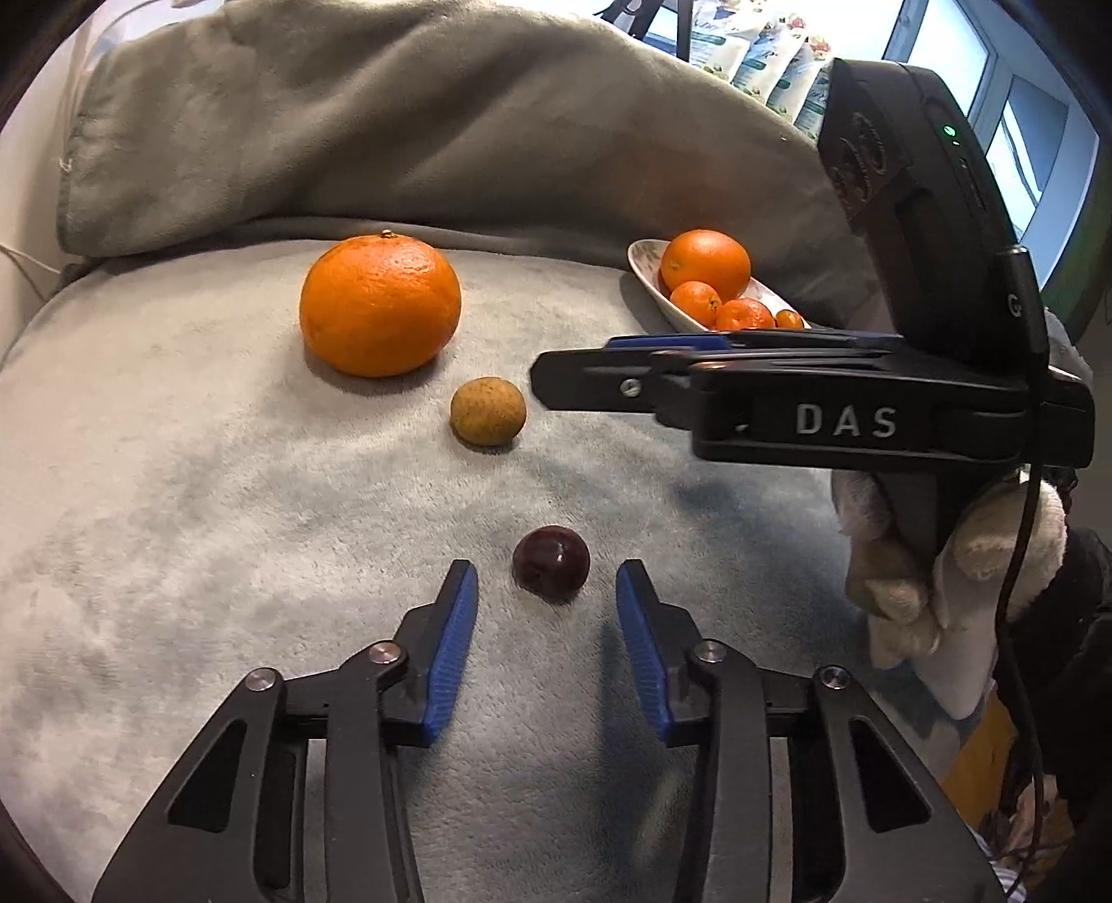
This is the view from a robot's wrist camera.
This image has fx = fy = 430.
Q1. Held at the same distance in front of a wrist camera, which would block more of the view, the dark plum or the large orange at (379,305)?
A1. the large orange

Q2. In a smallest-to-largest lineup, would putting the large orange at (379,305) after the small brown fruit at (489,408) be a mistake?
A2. no

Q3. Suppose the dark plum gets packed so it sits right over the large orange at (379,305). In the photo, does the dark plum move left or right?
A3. left

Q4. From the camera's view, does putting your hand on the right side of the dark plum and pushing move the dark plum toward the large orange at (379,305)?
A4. yes

